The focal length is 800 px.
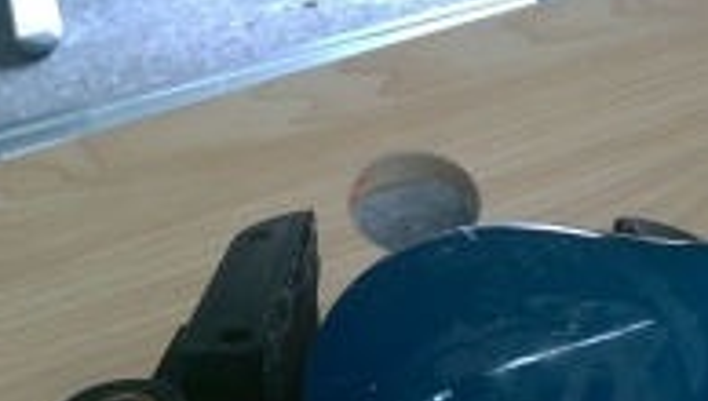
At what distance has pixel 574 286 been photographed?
7.9cm

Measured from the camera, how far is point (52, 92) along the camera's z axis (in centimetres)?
122.5

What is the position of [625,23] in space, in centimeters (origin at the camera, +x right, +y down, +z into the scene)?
(12.5, -8.1, 36.3)

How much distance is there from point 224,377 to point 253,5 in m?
1.312

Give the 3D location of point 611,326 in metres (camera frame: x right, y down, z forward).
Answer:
(0.025, 0.012, 0.075)

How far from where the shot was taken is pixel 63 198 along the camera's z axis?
1.014ft

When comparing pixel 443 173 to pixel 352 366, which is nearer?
pixel 352 366

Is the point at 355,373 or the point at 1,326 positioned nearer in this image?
the point at 355,373

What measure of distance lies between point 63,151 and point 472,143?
164 millimetres

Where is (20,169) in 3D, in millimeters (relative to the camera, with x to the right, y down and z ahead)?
(-131, -12, 319)

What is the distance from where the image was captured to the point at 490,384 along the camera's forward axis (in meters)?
0.072

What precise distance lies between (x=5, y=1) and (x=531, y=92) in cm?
124.3

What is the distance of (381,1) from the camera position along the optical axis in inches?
52.50

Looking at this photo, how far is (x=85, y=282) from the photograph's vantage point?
28.5 centimetres

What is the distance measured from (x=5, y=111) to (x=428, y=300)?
1.245 m

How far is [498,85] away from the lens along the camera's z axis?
340 mm

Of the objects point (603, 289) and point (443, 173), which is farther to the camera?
point (443, 173)

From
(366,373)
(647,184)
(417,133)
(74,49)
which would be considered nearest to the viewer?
(366,373)

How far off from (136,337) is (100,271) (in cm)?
3.2

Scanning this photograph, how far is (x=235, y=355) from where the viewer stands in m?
0.076

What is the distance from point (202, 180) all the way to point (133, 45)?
104.0 centimetres

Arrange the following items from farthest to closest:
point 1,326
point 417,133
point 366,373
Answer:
point 417,133 > point 1,326 > point 366,373

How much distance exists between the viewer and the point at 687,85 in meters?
0.337
